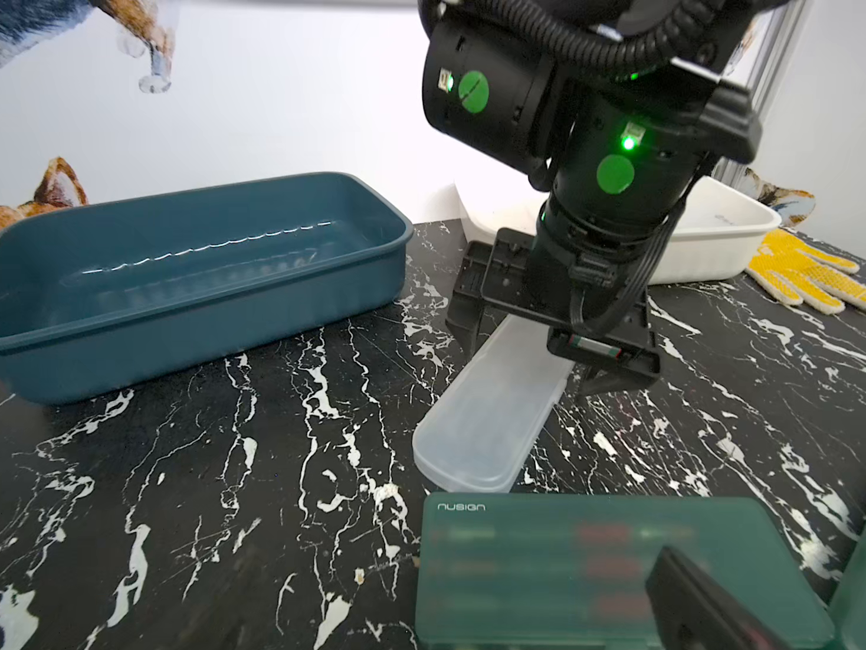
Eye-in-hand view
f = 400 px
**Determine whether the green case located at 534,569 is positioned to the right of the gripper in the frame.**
yes

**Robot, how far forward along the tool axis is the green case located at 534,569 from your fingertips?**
0.072 m

